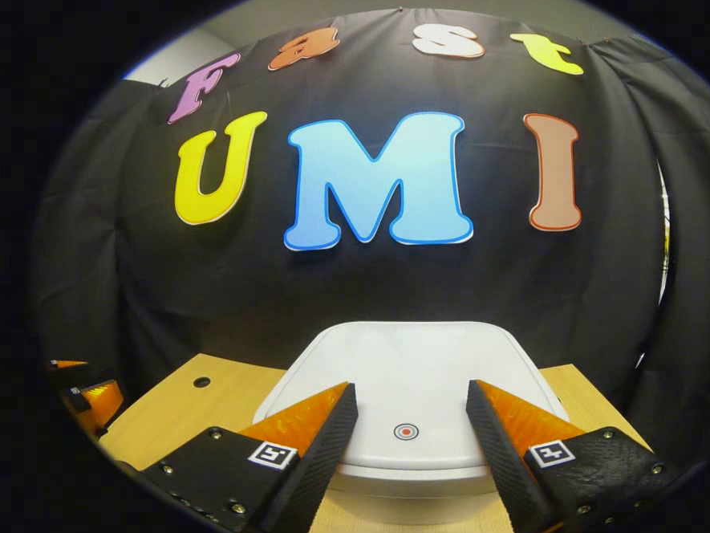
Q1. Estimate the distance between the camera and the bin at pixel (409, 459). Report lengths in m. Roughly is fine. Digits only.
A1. 0.10

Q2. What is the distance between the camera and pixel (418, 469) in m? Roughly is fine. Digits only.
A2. 0.09

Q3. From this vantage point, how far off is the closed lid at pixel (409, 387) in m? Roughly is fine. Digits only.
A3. 0.16

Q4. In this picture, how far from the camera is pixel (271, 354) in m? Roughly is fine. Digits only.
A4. 0.60

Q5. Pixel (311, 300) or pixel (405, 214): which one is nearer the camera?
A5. pixel (405, 214)

